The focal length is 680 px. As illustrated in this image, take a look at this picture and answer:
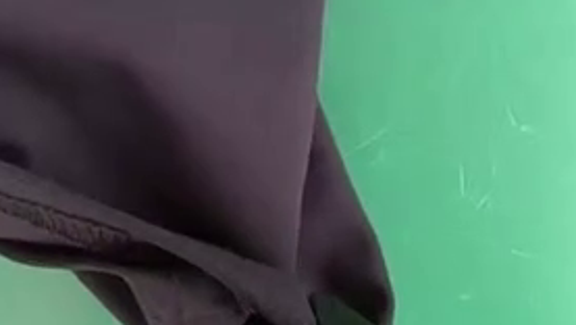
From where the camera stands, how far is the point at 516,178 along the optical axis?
0.195 meters

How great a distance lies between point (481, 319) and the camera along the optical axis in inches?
7.88

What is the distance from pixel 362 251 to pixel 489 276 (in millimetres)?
43

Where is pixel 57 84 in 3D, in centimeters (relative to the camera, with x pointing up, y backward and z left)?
(1.8, -14.9, 5.2)

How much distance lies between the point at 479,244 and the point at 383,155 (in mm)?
40

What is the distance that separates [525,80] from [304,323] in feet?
0.409

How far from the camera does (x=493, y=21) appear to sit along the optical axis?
0.609ft

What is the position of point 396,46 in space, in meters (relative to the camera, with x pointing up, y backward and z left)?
(0.030, -0.180, -0.027)

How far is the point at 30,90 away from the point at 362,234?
91mm

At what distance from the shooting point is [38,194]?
0.472 feet

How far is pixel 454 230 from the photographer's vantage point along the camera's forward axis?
19.3 centimetres

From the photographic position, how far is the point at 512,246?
0.198m

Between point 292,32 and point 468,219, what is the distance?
7.5cm

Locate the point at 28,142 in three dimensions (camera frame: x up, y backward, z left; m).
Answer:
(0.005, -0.149, 0.059)

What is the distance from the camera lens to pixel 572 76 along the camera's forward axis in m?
0.194

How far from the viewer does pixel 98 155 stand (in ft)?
0.500

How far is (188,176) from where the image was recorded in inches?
6.00
